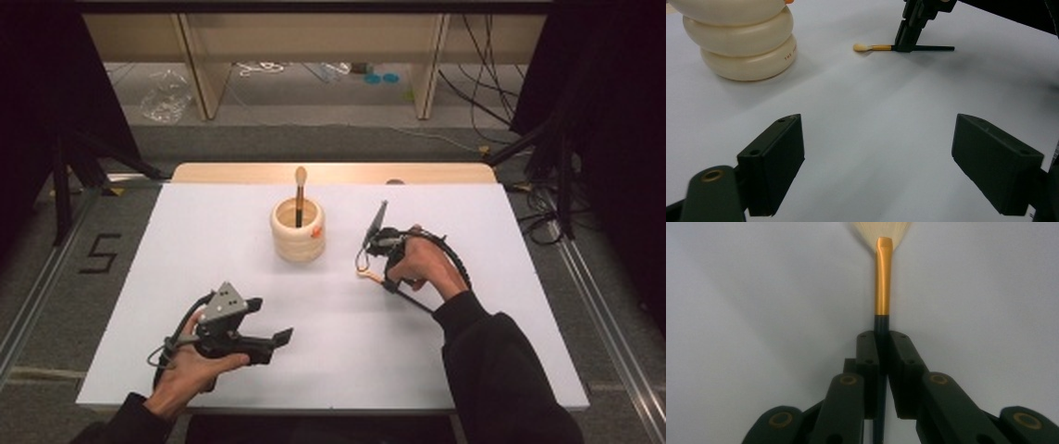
In camera coordinates, the point at (887, 11) has a depth of 15.7 inches.
Looking through the camera, the makeup brush at (873, 46) is about 11.7 inches away.
The point at (683, 163) sits 6.3 inches from the camera.
Between the point at (683, 163) and the makeup brush at (873, 46), the distance is 9.9 inches.
Seen from the camera, the point at (914, 113) lies at a depth of 8.9 inches.
